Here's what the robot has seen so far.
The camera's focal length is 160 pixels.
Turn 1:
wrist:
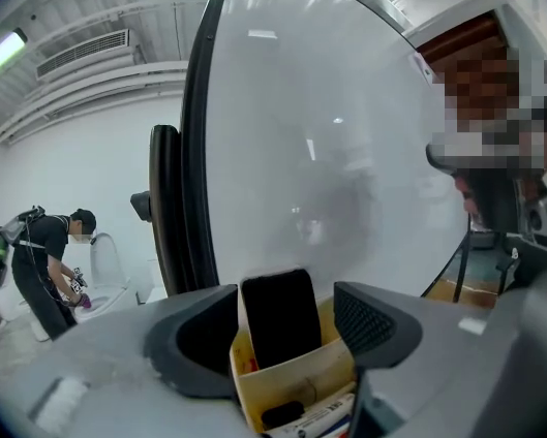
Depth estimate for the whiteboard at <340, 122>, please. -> 5.7 inches
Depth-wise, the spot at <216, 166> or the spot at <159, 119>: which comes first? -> the spot at <216, 166>
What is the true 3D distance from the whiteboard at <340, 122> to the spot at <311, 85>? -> 2.1 inches
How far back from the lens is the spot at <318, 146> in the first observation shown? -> 5.3 inches
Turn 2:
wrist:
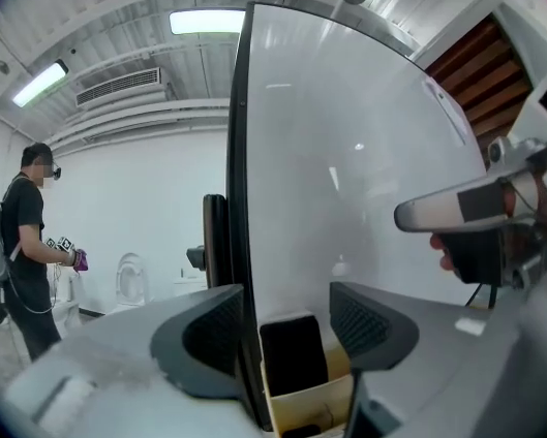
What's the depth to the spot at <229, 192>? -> 5.6 inches
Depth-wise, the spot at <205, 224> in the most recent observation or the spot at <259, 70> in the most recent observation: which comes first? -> the spot at <205, 224> in the most recent observation
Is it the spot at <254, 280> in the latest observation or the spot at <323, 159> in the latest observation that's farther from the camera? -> the spot at <323, 159> in the latest observation
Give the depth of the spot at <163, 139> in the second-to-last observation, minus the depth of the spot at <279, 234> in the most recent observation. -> -2.6 inches
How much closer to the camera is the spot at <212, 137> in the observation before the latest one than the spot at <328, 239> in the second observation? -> 2.3 inches
